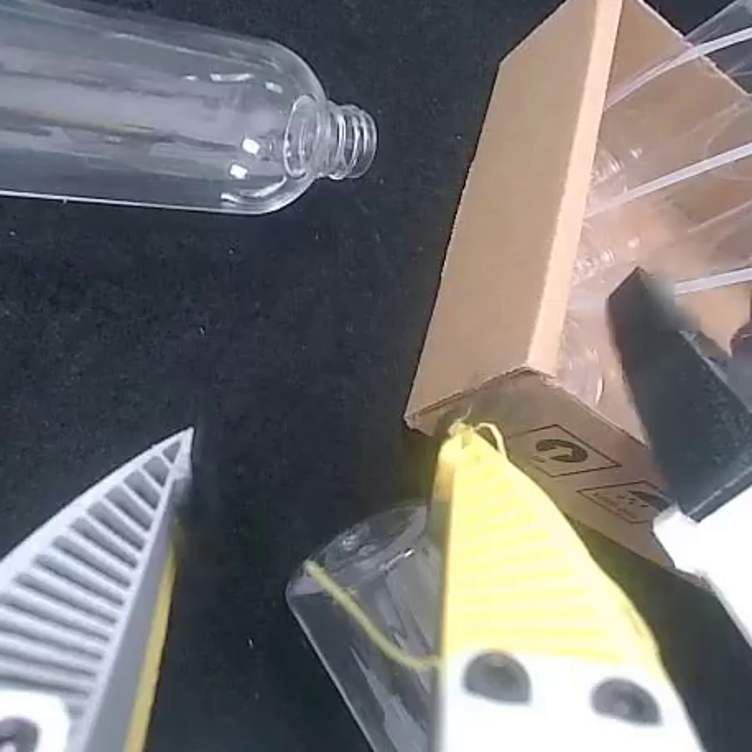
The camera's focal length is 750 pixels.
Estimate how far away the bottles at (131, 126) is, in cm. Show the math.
Actual size ≈ 4.2 cm
Edges: (124, 205), (141, 15)
Size in pixels = sqrt((141 - 124)^2 + (205 - 15)^2) = 191 px
Distance = focal length * actual size / size in pixels = 750 * 4.2 / 191 = 16.5 cm
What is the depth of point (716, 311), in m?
0.296
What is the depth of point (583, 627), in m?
0.084
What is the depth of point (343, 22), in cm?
24.4
